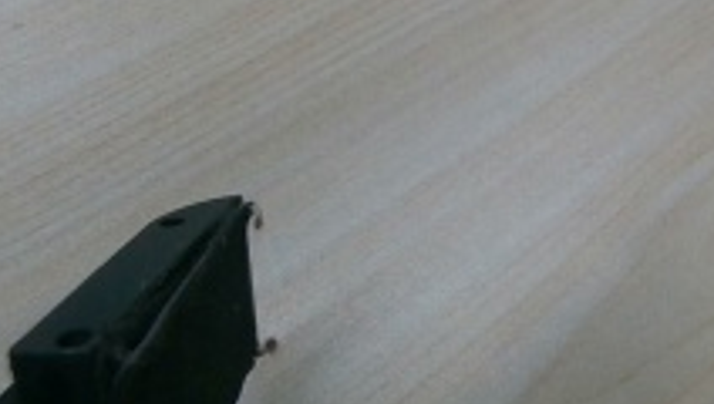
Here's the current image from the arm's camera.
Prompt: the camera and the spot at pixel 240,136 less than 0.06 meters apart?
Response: no

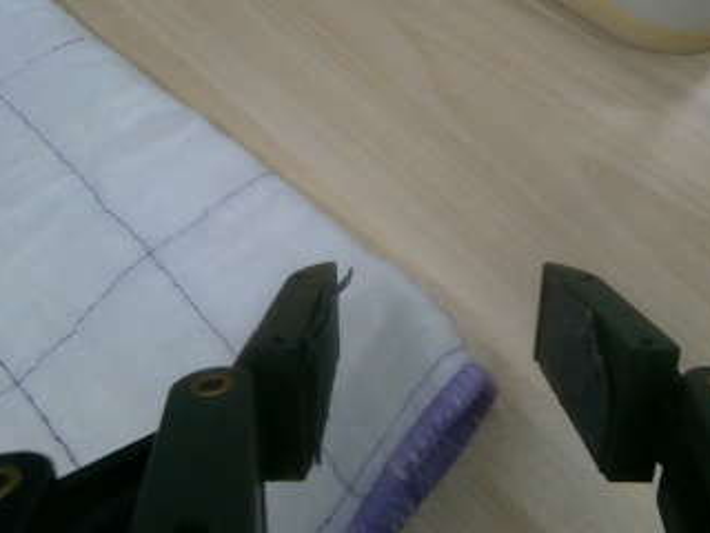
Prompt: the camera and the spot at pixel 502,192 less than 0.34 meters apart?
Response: yes

